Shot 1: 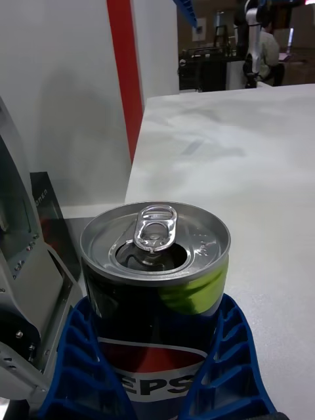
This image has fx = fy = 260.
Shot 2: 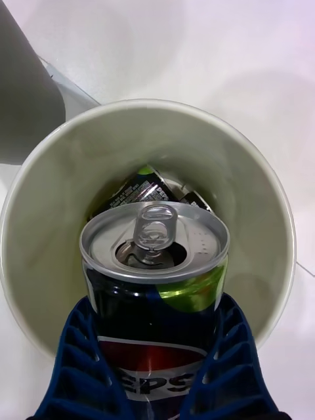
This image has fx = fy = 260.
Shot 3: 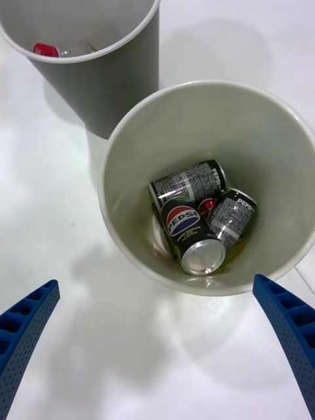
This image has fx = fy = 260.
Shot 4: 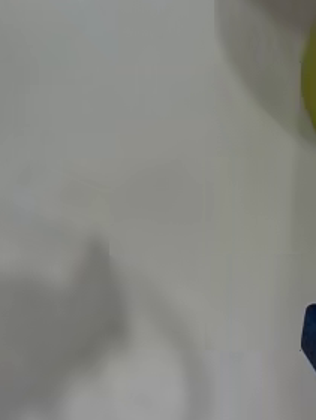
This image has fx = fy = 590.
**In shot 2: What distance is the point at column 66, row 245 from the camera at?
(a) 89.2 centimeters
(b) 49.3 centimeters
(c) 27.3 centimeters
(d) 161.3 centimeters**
c

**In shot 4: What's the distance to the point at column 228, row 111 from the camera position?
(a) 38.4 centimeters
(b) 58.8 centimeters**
a

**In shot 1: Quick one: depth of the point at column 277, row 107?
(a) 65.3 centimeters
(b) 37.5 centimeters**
a

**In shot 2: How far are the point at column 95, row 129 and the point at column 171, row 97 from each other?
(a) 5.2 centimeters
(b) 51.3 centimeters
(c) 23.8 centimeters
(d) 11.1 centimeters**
c

